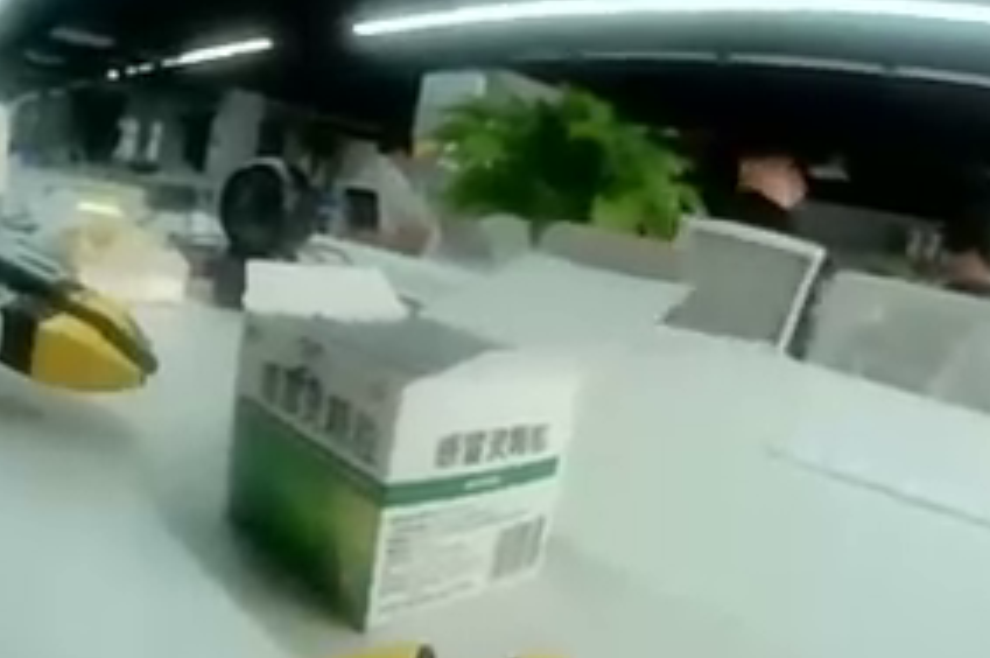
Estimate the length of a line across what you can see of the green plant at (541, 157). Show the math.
Actual size ~ 32.7 cm
Endpoints: (441, 152), (685, 166)
Size in pixels = sqrt((685 - 441)**2 + (166 - 152)**2) = 244 px
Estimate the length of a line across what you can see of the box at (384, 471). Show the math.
Actual size ~ 11.0 cm
Endpoints: (231, 458), (559, 486)
Size in pixels = sqrt((559 - 231)**2 + (486 - 458)**2) = 329 px
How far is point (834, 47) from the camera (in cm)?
391.4
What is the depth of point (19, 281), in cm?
27.9
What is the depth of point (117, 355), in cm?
27.2
